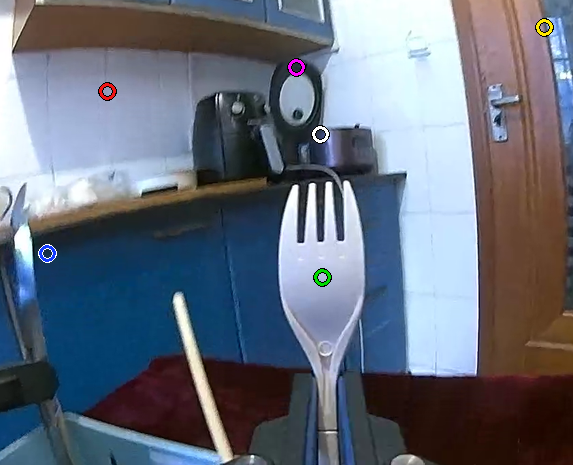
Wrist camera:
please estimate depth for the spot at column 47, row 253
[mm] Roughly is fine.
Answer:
Approximately 616 millimetres.
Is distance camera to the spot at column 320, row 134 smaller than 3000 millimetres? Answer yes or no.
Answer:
yes
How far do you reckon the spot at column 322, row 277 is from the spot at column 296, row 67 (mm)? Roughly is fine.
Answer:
I'd say 1451 millimetres.
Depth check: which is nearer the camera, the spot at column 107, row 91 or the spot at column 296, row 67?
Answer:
Looks like the spot at column 107, row 91.
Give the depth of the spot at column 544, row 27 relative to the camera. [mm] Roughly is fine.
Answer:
Around 979 millimetres.
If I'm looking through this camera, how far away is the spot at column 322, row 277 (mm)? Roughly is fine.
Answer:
Close to 132 millimetres.
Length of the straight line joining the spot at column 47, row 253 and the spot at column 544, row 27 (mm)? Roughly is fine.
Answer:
1385 millimetres
